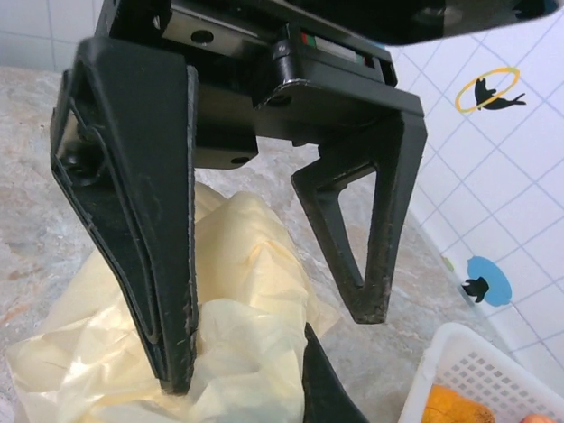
Estimate the distance that separates point (x=350, y=192) and point (x=448, y=241). In inches, please. Answer in a sentence. In the real scene, point (x=350, y=192) and point (x=448, y=241) are separated by 8.0 inches, point to point.
Has point (x=277, y=102) got more than 9 inches of space between it and the camera? (Y/N) N
how far away is point (x=410, y=142) from the camera in this shot
In inches, please. Answer in a sentence. Looking through the camera, point (x=410, y=142) is about 5.1 inches away.
Estimate how far point (x=410, y=142) lies from point (x=471, y=349) in the physical scene. In inches, please. Answer in a sentence. The 3D distance between point (x=471, y=349) and point (x=410, y=142) comes to 13.8 inches.
How far away does point (x=350, y=192) sit from the point where this was shot (inches)? Answer in a sentence. From the lens, point (x=350, y=192) is about 26.1 inches away.
does point (x=471, y=349) exceed 9 inches in distance from the camera
(Y/N) Y
